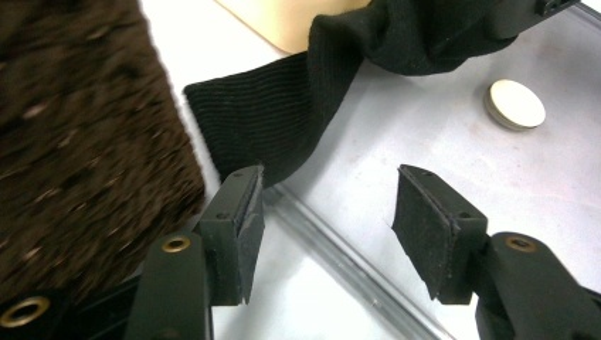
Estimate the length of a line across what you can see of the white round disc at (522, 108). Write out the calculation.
True span: about 3.5 cm
Edges: (490, 92), (543, 119)
Apparent span = sqrt((543 - 490)^2 + (119 - 92)^2) = 59 px
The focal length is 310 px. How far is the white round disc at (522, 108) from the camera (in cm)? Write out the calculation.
Distance = focal length * true span / apparent span = 310 * 3.5 / 59 = 18.4 cm
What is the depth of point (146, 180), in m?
0.088
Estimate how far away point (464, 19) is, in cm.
14.0
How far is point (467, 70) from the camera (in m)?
0.201
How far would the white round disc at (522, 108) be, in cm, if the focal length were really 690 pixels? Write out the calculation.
Distance = focal length * true span / apparent span = 690 * 3.5 / 59 = 40.9 cm
